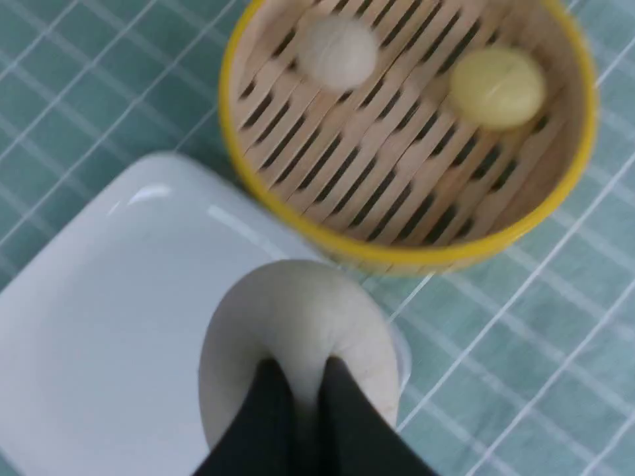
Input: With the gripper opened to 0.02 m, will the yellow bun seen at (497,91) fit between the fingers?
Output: no
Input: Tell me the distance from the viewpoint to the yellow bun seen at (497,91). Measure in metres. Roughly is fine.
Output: Depth: 0.35 m.
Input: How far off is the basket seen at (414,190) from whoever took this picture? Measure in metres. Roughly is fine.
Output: Looks like 0.38 m.
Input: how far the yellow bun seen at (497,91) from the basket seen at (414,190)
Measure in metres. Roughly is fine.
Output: It comes to 0.07 m.
